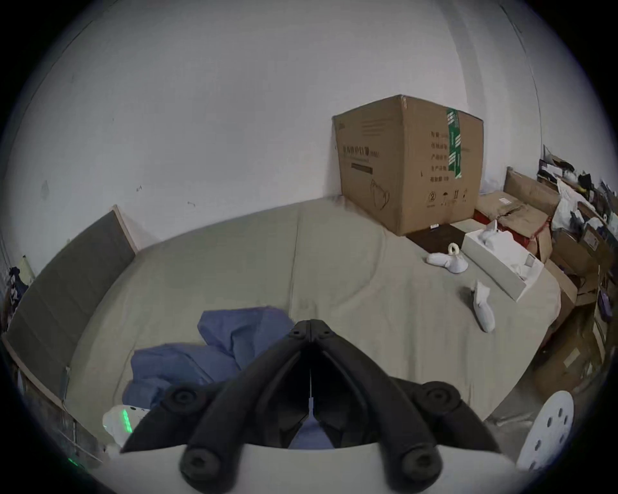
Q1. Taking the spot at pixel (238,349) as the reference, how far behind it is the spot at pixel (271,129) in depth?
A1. 20.8 inches.

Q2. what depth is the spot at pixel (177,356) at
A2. 12.2 inches.

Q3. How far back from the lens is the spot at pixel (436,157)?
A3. 19.1 inches.

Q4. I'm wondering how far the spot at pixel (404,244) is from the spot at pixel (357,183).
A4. 17.2 inches.

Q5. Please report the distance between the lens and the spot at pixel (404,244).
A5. 22.3 inches.

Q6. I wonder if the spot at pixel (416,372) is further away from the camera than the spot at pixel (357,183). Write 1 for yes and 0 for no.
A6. 0

